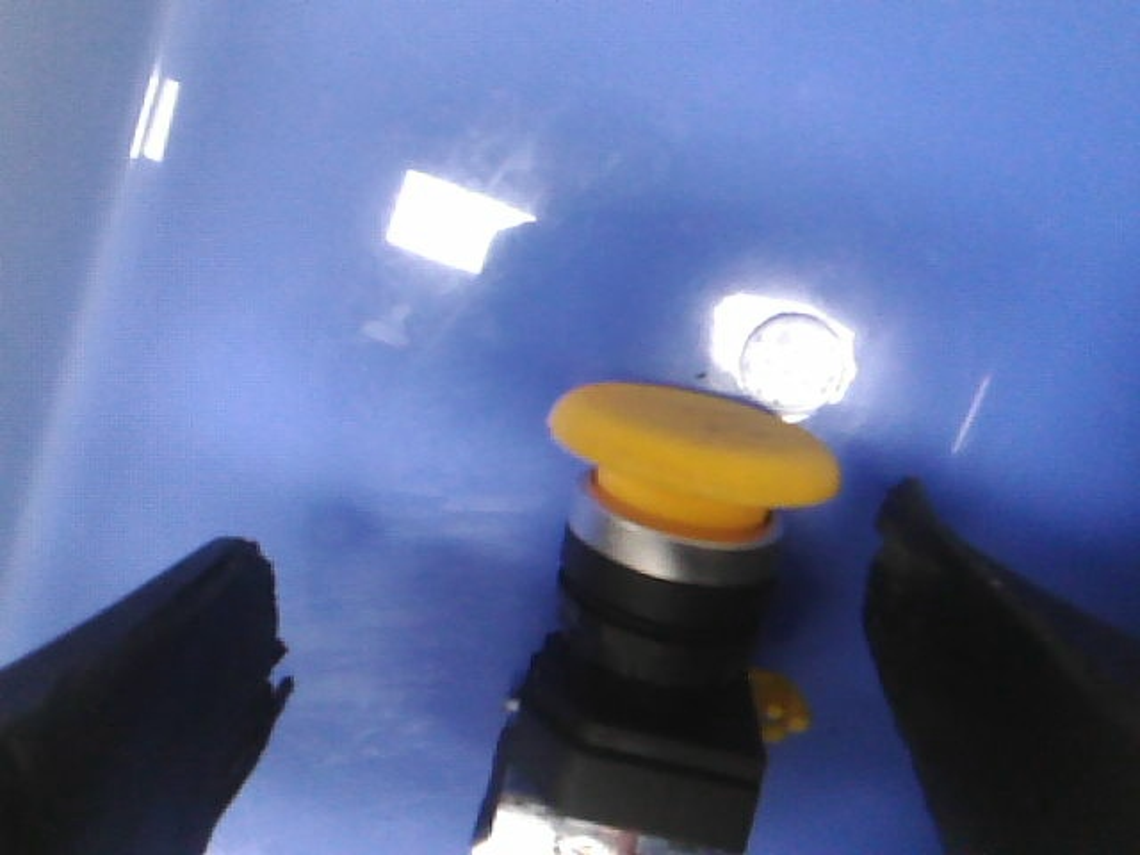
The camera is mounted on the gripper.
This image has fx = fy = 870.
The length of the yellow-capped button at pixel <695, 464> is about 3.7cm.
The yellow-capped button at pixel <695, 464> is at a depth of 10.7cm.
